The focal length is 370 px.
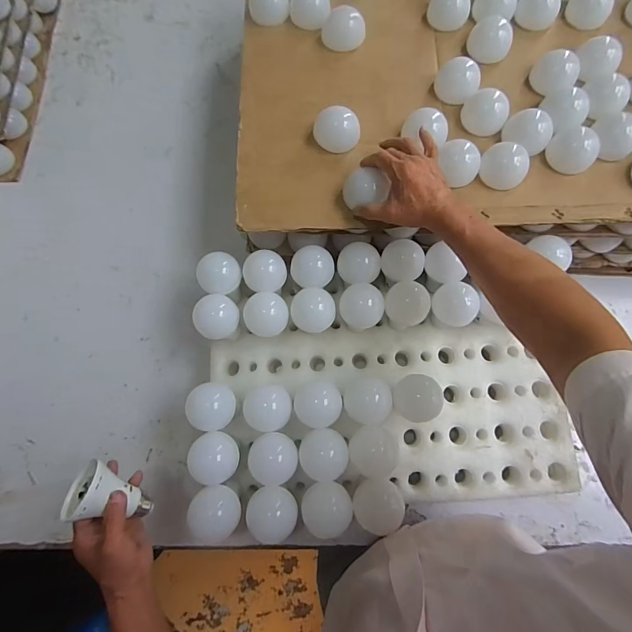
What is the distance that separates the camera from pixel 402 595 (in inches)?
12.82

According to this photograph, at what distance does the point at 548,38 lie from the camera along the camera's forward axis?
1.967ft

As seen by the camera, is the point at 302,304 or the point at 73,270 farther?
the point at 73,270

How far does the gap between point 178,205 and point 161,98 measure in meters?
0.246

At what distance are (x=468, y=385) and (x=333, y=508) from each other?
284 millimetres

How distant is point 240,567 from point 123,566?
1033 millimetres

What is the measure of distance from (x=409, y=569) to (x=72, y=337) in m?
0.669

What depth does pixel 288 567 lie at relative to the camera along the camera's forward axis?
125.3cm

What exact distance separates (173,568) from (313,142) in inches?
54.82

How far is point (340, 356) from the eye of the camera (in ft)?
1.985

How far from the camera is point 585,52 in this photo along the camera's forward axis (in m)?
0.563

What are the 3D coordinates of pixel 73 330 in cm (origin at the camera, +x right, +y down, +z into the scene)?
(-45.4, 2.7, 69.1)

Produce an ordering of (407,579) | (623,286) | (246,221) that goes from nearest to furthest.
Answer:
(407,579) < (246,221) < (623,286)

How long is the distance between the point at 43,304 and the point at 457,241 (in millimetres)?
733

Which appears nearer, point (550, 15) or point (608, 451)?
point (608, 451)

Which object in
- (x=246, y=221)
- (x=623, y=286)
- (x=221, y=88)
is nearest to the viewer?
(x=246, y=221)

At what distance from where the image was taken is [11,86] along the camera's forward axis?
76.9cm

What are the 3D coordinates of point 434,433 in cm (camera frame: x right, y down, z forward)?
(18.3, 18.2, 56.9)

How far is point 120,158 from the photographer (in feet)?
2.487

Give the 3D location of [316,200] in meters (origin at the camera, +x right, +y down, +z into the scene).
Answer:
(0.001, -0.167, 0.534)

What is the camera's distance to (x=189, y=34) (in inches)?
33.37

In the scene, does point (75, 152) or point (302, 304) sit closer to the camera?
point (302, 304)

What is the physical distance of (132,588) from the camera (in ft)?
1.310
